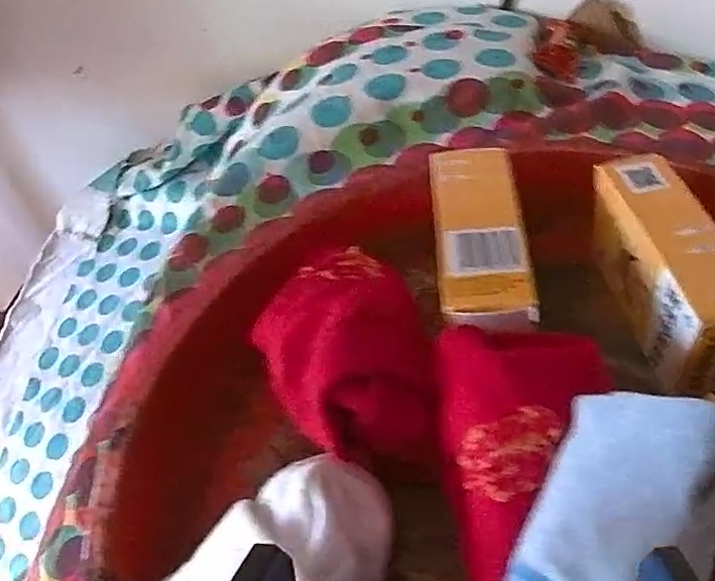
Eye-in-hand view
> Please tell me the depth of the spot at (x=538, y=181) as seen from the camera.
Maybe 26.9 centimeters.
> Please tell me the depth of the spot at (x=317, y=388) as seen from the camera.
Maybe 17.8 centimeters.
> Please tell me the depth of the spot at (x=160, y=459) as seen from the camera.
Maybe 21.4 centimeters.
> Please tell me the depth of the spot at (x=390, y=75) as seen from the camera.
Maybe 36.0 centimeters.
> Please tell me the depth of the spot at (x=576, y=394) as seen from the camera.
Maybe 16.5 centimeters.
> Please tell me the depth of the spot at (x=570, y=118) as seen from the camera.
Maybe 33.0 centimeters.
